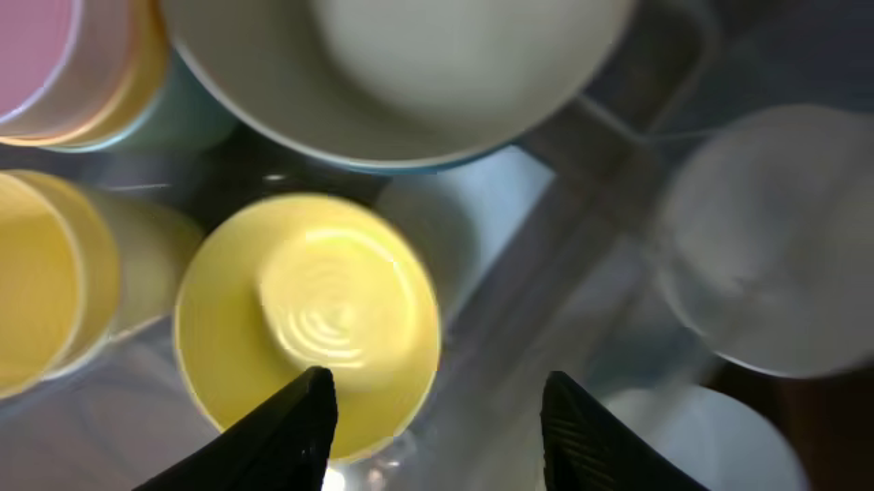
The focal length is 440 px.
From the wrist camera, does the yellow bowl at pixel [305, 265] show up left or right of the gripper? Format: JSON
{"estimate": "left"}
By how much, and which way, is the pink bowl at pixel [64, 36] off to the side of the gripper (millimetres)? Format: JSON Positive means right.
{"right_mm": -101}
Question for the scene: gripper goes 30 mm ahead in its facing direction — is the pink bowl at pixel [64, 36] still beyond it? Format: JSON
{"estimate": true}
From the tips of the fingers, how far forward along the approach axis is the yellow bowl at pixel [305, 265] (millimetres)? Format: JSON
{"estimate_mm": 124}
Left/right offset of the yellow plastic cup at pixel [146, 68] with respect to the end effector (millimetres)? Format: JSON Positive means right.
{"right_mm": -95}
